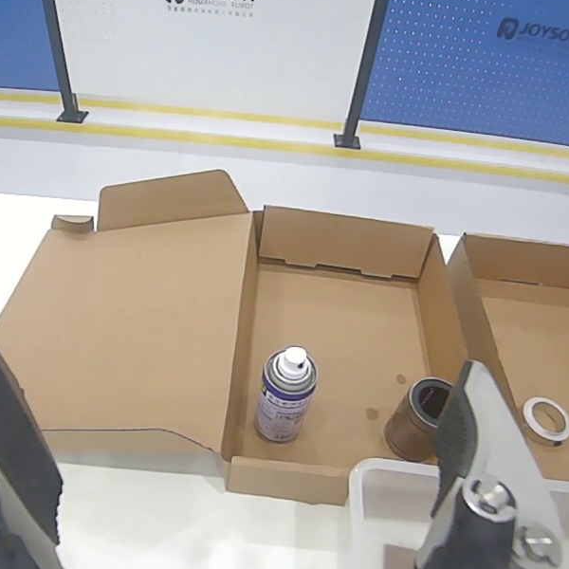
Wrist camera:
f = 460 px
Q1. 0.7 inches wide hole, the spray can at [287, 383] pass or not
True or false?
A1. False.

